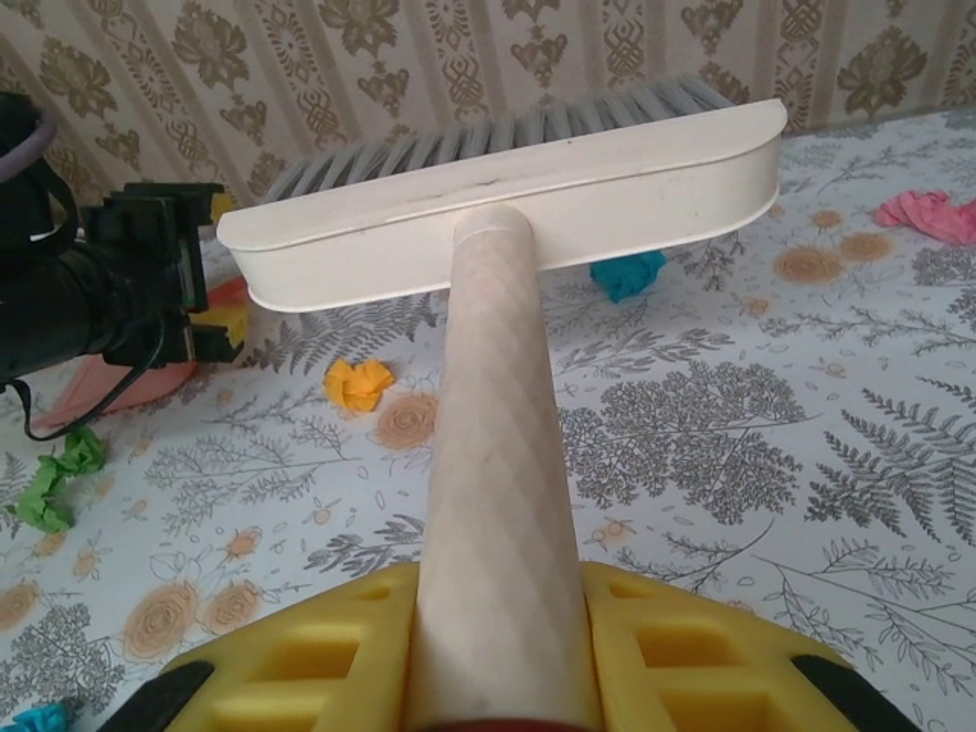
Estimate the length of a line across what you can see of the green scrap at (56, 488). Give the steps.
Actual size ≈ 6.8 cm
Endpoints: (32, 526), (93, 433)
Size in pixels = √((93 - 32)² + (526 - 433)²) = 111 px
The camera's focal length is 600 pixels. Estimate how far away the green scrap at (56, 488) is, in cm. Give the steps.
Distance = focal length · actual size / size in pixels = 600 · 6.8 / 111 = 36.8 cm
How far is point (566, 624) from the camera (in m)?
0.071
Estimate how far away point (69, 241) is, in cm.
29.1
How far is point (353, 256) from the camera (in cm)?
15.6
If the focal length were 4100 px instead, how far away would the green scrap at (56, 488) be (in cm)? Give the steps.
Distance = focal length · actual size / size in pixels = 4100 · 6.8 / 111 = 251.2 cm
